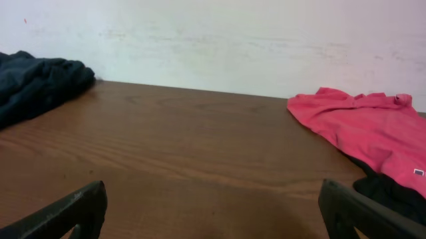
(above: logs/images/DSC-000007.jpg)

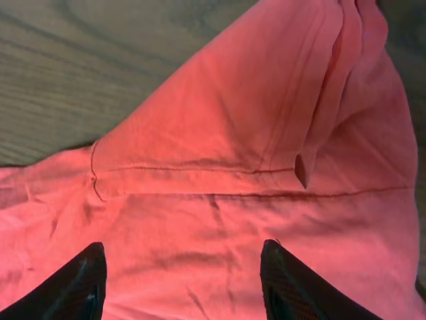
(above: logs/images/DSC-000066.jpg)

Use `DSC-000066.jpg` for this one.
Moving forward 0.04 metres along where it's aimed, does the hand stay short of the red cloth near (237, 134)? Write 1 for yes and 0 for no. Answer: 1
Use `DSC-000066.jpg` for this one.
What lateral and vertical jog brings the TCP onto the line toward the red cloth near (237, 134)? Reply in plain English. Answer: To face the red cloth near (237, 134) head-on, the hand should translate 0.034 metres right and 0.011 metres up.
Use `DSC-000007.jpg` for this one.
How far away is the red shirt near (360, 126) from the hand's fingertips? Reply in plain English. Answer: Distance from the fingertips to the red shirt near (360, 126): 0.449 metres.
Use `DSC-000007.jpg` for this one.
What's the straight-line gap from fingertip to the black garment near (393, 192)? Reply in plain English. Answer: The gap between the jaw tips and the black garment near (393, 192) is about 0.315 metres.
